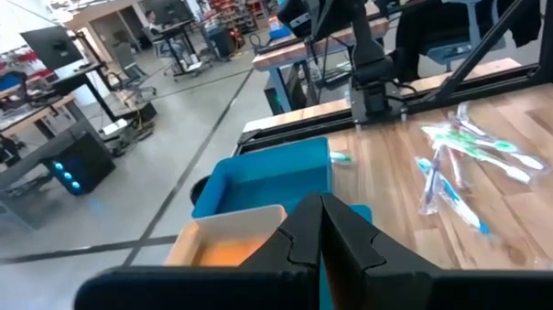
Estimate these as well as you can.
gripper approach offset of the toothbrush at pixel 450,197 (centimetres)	32.0
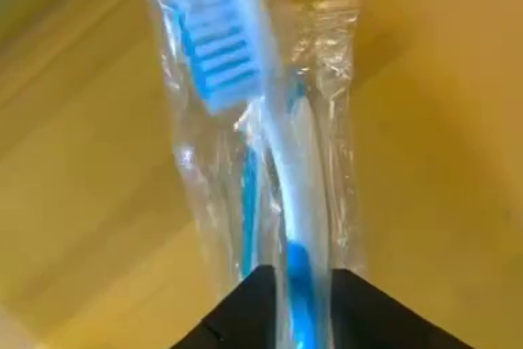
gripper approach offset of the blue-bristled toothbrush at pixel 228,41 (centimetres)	3.7
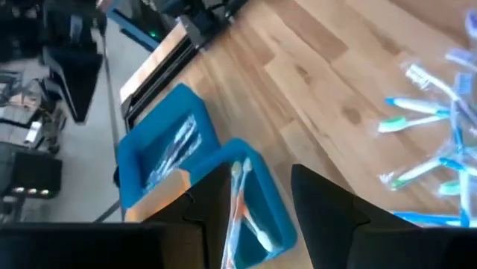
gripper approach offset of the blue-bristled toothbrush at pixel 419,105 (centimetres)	21.3
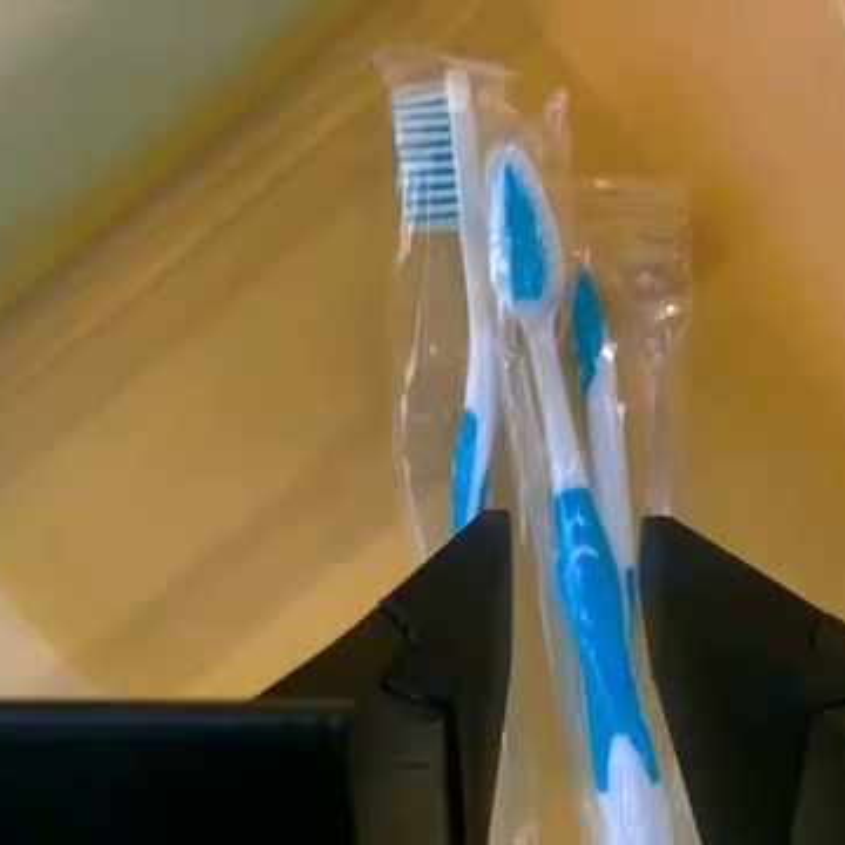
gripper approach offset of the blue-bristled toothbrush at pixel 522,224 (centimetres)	4.1
